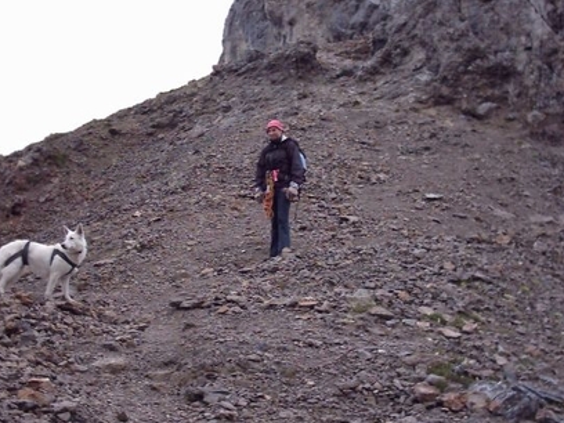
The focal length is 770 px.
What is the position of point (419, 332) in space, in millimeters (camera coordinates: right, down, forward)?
(1704, 1504, 9718)

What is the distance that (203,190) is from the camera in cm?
1798

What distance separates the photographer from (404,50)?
27.5 metres

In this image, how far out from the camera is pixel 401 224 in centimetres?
1476

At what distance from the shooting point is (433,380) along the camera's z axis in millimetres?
8232

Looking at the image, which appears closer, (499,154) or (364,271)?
(364,271)

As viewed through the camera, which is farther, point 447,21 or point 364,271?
point 447,21

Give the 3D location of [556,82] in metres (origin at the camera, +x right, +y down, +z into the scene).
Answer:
(8.35, -3.94, 24.07)

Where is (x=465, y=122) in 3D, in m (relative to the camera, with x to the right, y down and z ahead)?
(5.33, -2.60, 22.89)

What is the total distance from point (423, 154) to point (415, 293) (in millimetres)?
9530

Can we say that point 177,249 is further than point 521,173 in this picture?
No

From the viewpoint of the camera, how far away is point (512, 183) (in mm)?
18977

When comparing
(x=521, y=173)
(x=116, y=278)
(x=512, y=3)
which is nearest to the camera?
(x=116, y=278)

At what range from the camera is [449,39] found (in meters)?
26.1

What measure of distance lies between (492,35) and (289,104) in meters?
7.15

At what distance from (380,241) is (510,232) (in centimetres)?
345

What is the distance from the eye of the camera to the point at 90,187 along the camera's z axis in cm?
2268

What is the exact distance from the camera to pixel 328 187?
677 inches

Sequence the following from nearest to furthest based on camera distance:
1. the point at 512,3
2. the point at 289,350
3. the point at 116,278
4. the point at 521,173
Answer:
the point at 289,350
the point at 116,278
the point at 521,173
the point at 512,3

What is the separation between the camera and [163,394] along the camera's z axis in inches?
317

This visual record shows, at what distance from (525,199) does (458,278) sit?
705cm

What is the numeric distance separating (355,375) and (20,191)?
1821cm

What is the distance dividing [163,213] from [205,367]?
28.1 feet
